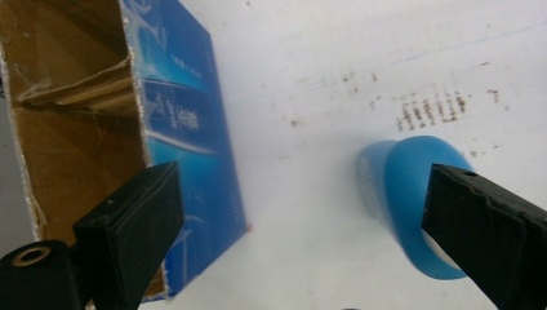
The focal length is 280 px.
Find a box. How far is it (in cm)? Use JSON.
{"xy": [109, 74], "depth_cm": 19.1}
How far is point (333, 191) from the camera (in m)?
0.32
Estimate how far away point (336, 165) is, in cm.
32.0
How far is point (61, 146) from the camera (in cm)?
22.4
